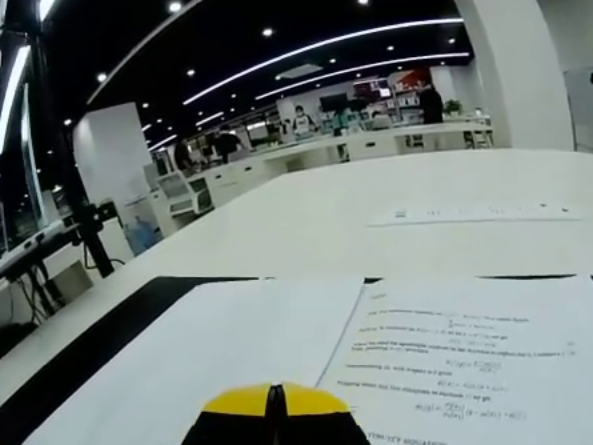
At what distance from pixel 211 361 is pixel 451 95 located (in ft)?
22.44

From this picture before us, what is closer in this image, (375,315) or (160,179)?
(375,315)

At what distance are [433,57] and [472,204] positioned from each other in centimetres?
667.9

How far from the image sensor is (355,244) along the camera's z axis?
0.29 metres

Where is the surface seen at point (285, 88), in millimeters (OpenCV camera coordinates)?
(-172, -2936, 5658)

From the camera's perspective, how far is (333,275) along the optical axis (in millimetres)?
239

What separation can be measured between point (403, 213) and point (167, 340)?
0.984 feet

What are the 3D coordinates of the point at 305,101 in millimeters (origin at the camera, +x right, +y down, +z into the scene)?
(243, -2634, 5744)

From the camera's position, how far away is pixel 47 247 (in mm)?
308

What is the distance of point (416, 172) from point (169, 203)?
3.10 m

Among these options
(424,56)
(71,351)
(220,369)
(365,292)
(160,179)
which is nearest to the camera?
(220,369)

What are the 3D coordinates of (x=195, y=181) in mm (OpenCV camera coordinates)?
(-1162, -499, 3117)

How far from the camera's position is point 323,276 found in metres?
0.24

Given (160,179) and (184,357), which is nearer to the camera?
(184,357)

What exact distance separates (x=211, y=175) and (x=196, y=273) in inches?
102.74

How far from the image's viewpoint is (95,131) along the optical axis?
139.83 inches

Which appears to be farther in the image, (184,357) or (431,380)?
(184,357)

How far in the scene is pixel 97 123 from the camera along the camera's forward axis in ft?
11.77

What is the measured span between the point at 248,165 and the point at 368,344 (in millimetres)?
2567

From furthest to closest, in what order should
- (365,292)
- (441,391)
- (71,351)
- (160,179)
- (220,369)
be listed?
(160,179), (71,351), (365,292), (220,369), (441,391)

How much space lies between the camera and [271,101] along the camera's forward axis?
5700 mm

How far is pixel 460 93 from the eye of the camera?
506.6 centimetres

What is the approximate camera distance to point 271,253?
32.5cm
